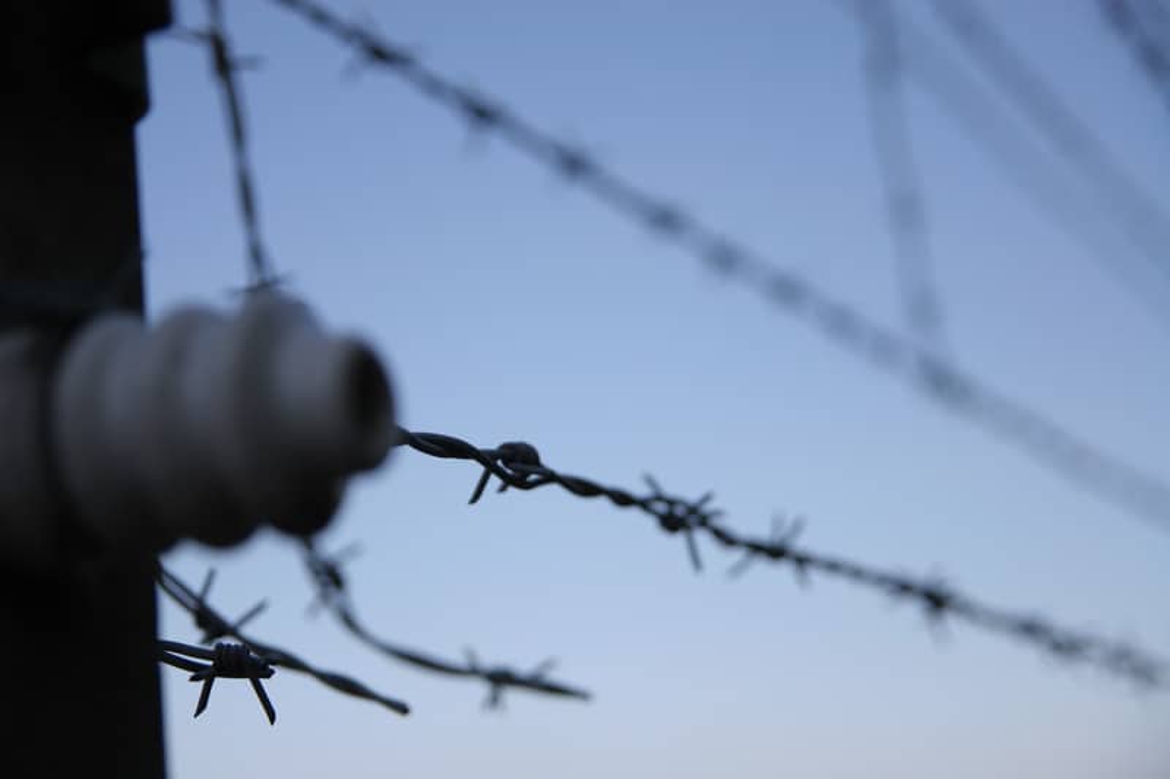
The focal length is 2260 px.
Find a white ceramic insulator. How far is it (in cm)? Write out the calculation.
Position in the image: (215, 423)
Endpoints: (54, 443), (391, 402)
Size in pixels = √((391 − 54)² + (443 − 402)²) = 339 px
Actual size ≈ 7.5 cm
Distance from the camera = focal length × actual size / size in pixels = 2260 × 7.5 / 339 = 50.0 cm
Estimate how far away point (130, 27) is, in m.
0.61
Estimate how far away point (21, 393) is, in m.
0.52
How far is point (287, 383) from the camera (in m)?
0.48
